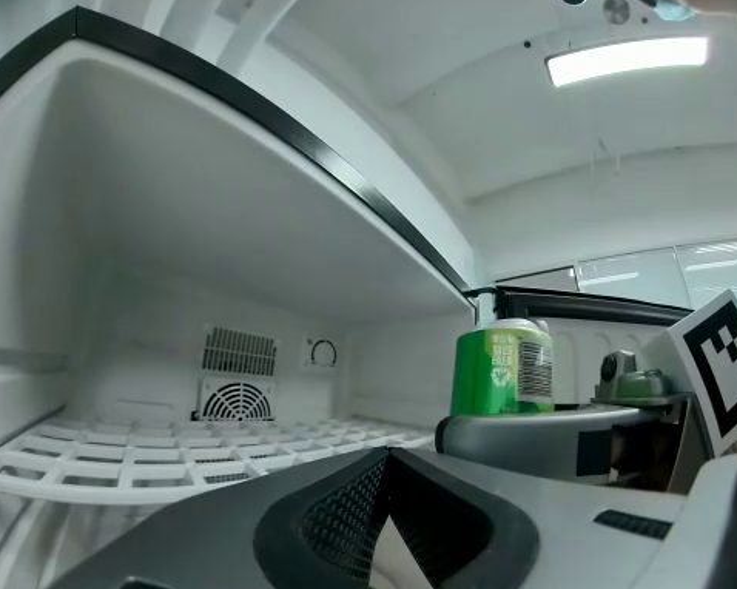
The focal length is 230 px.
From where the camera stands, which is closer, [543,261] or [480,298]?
[480,298]

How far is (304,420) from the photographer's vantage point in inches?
11.43

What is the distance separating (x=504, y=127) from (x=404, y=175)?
1.464 metres

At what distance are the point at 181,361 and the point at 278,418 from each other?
0.133 m

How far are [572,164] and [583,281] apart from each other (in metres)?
1.353

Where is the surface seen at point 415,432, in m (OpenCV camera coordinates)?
(0.052, 0.156, 0.231)

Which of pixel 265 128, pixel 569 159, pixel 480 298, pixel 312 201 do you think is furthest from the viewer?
pixel 569 159

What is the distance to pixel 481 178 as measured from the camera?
247.5 cm

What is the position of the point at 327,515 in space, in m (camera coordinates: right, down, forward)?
(-0.014, 0.067, 0.052)

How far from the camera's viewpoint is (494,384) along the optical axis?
0.100 m

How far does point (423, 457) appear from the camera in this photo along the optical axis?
0.084 meters

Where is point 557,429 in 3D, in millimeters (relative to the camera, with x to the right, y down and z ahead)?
(73, 50, 64)

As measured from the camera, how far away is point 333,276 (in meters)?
0.208

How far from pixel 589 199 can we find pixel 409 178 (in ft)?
7.056

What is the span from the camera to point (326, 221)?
0.140 meters

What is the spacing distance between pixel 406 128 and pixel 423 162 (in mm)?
337

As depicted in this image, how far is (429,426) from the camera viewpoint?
25.0 cm

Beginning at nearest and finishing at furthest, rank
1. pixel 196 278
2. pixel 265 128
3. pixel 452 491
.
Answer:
pixel 452 491
pixel 265 128
pixel 196 278

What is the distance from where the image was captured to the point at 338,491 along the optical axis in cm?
5.9

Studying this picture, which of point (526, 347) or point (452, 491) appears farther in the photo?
point (526, 347)

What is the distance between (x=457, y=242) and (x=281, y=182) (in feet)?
6.496

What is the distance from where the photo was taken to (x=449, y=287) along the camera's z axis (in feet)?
0.718

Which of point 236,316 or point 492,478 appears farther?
point 236,316
